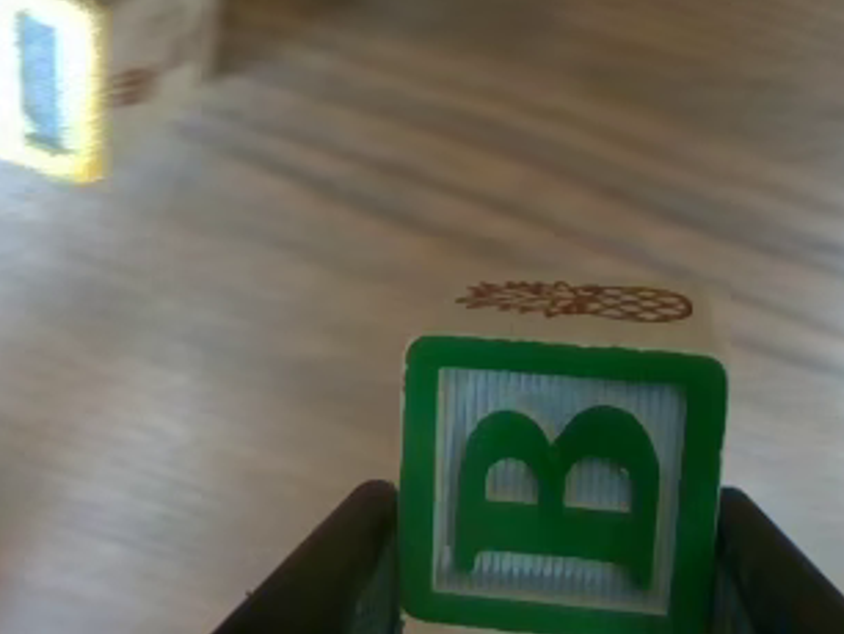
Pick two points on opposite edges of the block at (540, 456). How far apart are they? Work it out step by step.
Physical size ≈ 2.8 cm
Endpoints: (402, 446), (719, 470)
Size in pixels = √((719 − 402)² + (470 − 446)²) = 318 px
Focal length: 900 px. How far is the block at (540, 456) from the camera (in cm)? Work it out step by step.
Depth = focal length × physical size / size in pixels = 900 × 2.8 / 318 = 7.9 cm
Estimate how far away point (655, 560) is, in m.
0.078
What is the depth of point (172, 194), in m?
0.168
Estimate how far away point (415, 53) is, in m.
0.141
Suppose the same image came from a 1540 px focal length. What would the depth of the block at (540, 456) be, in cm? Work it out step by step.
Depth = focal length × physical size / size in pixels = 1540 × 2.8 / 318 = 13.6 cm
